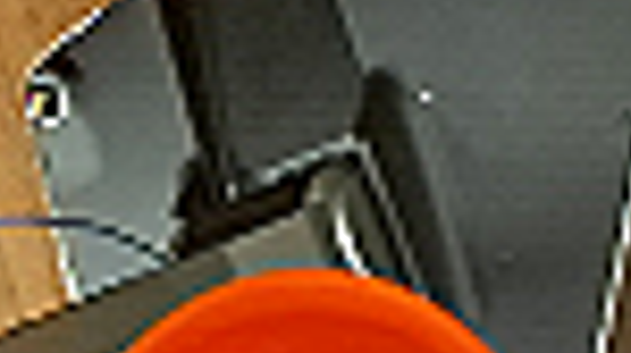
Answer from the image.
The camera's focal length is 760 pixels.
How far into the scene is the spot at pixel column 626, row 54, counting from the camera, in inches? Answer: 19.0 in
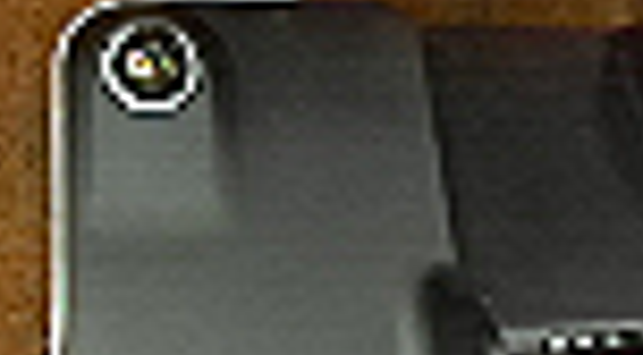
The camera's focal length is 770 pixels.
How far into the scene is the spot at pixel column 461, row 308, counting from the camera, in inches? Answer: 16.8 in
